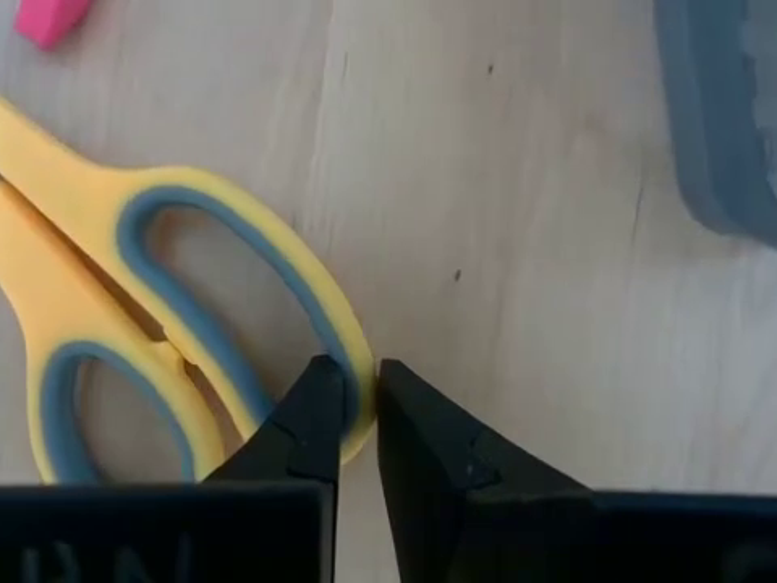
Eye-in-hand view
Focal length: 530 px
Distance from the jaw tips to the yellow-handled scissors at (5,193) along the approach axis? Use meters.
about 0.014 meters
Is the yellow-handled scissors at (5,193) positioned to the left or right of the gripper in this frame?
left
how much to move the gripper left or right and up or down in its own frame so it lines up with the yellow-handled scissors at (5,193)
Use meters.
left 0.075 meters, up 0.038 meters
